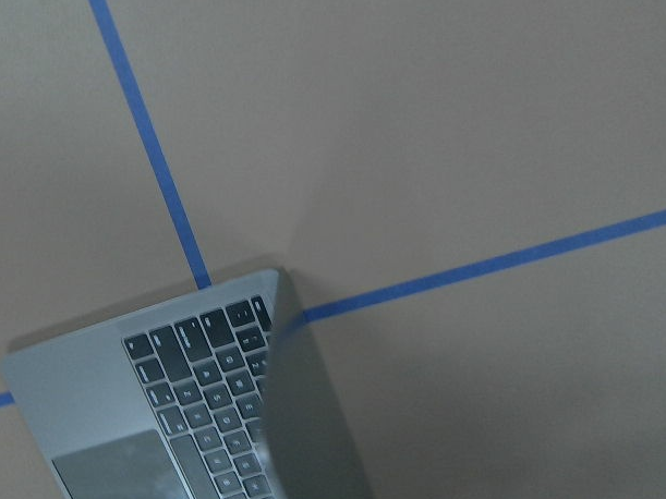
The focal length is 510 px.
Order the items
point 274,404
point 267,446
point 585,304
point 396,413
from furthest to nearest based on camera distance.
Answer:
point 396,413 > point 585,304 > point 274,404 > point 267,446

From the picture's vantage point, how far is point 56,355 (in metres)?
0.357

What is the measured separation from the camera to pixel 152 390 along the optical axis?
359 mm

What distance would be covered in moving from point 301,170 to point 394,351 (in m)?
0.141

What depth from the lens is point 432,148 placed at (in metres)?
0.324

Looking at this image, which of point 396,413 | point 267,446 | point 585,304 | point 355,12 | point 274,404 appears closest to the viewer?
point 267,446

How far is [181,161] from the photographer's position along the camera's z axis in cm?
33.0

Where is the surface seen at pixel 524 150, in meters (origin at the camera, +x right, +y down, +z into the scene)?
(0.122, -0.063, 0.322)

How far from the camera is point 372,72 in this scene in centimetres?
31.5

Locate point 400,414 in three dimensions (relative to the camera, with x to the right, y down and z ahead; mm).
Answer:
(49, 119, 365)

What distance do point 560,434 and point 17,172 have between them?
16.46 inches

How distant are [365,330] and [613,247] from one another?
17.3 centimetres

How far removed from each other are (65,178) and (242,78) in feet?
0.445

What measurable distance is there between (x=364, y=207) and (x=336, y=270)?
0.047m

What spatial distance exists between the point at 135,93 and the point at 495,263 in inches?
10.19

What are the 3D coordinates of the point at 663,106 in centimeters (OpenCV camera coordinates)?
(20.5, -8.9, 31.5)

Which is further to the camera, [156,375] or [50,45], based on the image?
[156,375]

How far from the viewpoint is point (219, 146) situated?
1.074 feet

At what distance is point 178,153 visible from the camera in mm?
329

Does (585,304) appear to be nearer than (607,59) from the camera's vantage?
No

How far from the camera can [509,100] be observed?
316 mm

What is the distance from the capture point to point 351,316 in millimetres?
350

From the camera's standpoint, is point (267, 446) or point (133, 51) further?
point (133, 51)
